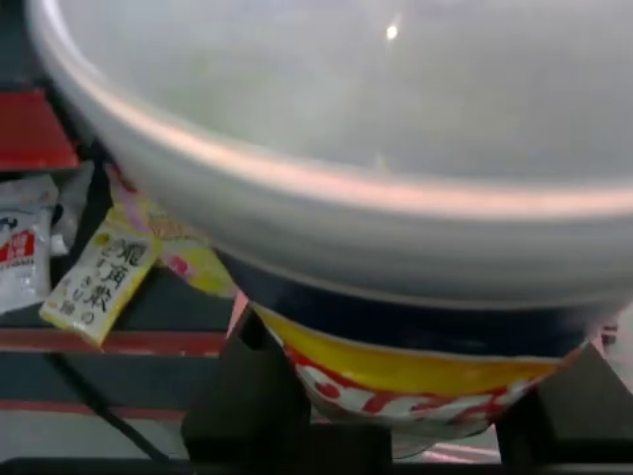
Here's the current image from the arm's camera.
Let me know the depth of the point at (110,409). Give it in millimetres. Return JSON. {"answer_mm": 1006}
Is it the point at (11,273) or the point at (0,75) that's closer to the camera? Return JSON. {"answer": "point at (0,75)"}
Find the distance between the point at (125,246) and the camera. Give it in millimetres. Return JSON. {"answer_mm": 690}
Find out if the point at (189,246) is farther than 1000 mm from the camera
Return JSON. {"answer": false}
Distance from camera to the point at (82,242): does it exceed 1000 mm? Return JSON. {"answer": false}
I want to know how far the point at (17,364) is from the camera. Give it in millimetres. Return JSON. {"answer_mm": 1118}
